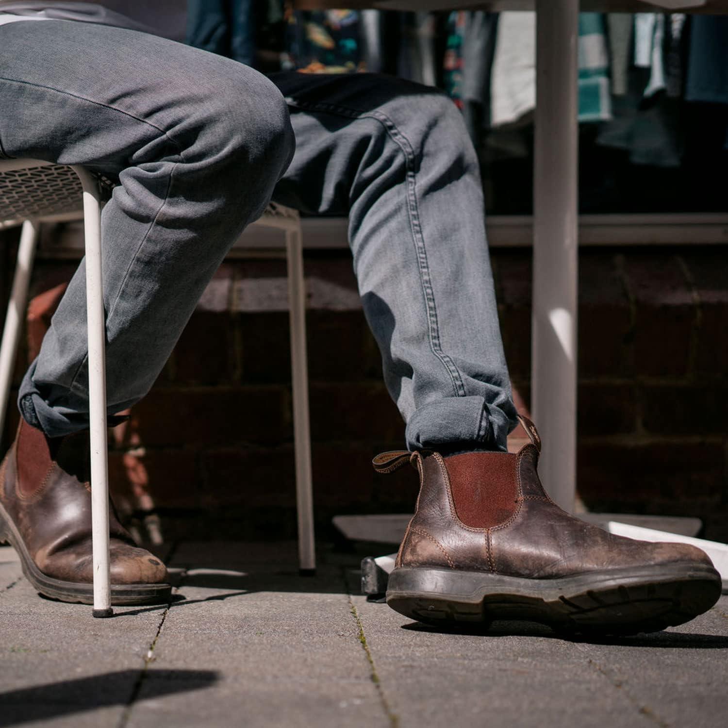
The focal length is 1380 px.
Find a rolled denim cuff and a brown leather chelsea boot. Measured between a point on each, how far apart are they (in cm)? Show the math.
Rolled denim cuff: pixel (458, 425), depth ≈ 127.4 cm
Brown leather chelsea boot: pixel (531, 554), depth ≈ 123.2 cm
Gap in the image plane ≈ 12.9 cm
Depth gap = 127.4 - 123.2 = 4.2 cm
Distance = √(gap in the image plane² + depth gap²) = √(12.9² + 4.2²) = 13.6 cm
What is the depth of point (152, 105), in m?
1.260
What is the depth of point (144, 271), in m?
1.295
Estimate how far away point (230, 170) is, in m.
1.269
